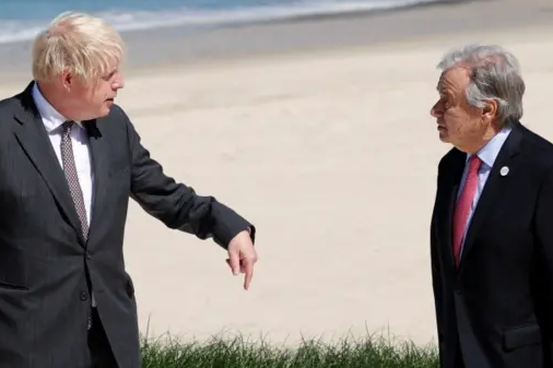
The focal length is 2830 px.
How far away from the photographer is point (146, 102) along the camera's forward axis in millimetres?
25652

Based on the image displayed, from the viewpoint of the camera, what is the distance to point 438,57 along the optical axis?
27742 mm

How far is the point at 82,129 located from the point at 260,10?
34.1m

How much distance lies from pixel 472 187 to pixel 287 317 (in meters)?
7.21

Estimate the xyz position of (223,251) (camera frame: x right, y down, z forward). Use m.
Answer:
(-0.32, 0.41, 17.30)

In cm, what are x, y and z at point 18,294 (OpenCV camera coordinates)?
(-68, 29, 747)

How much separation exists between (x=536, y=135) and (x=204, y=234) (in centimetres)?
114

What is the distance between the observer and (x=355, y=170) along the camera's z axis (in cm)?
2044

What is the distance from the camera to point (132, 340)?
7775mm

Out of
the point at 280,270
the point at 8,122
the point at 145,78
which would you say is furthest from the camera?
the point at 145,78

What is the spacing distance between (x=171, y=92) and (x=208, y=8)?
17.2 meters

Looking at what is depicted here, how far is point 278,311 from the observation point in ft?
49.3

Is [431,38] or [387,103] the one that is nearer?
[387,103]

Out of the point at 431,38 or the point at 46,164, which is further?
the point at 431,38

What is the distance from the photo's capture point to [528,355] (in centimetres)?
760

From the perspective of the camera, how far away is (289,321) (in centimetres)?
1473

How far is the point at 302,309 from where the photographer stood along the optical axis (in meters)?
15.1

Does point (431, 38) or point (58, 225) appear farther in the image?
point (431, 38)

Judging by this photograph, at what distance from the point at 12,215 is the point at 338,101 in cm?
1699

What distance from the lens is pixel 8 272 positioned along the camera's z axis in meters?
7.47

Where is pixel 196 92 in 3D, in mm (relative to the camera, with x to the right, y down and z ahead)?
(-747, -853, 26326)

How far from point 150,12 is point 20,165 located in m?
36.5

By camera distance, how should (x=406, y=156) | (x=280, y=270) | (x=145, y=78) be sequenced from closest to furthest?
(x=280, y=270)
(x=406, y=156)
(x=145, y=78)
